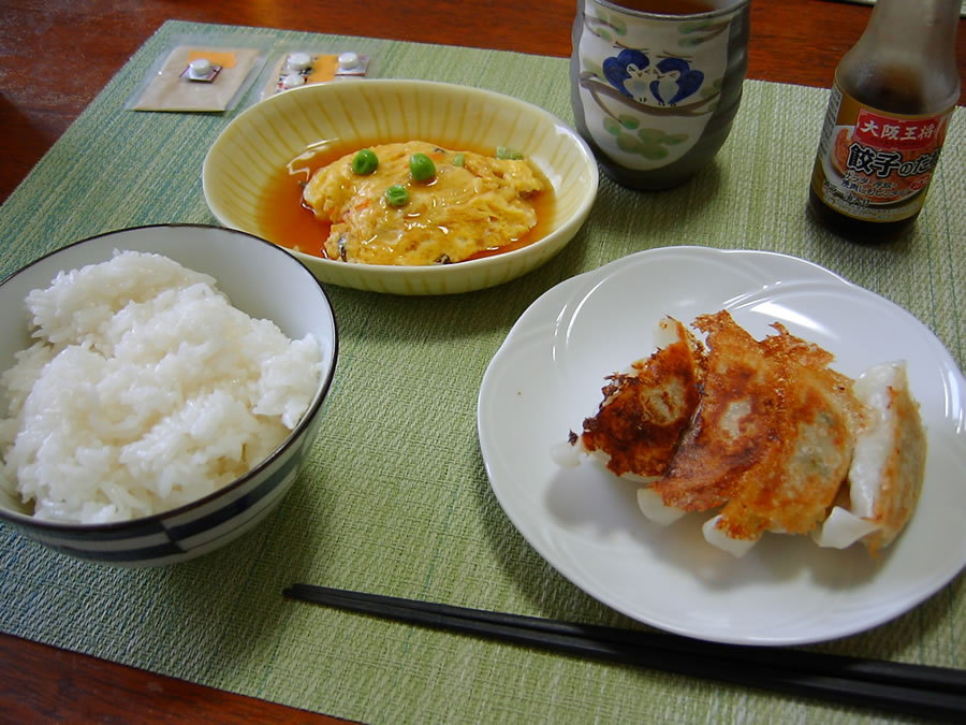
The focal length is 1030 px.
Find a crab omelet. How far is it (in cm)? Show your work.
Pixel: (429, 205)
Edge pixels: (313, 212), (543, 190)
Size in pixels = sqrt((543 - 313)**2 + (212 - 190)**2) = 231 px
Real size ~ 11.2 cm
Depth = focal length * real size / size in pixels = 1030 * 11.2 / 231 = 49.9 cm
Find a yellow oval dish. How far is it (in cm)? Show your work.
Pixel: (392, 120)
Edge pixels: (211, 149), (595, 182)
Size in pixels = sqrt((595 - 211)**2 + (182 - 149)**2) = 385 px
Real size ~ 20.1 cm
Depth = focal length * real size / size in pixels = 1030 * 20.1 / 385 = 53.8 cm
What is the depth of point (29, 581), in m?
0.392
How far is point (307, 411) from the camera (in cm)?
36.0
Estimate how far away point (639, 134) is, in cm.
49.1
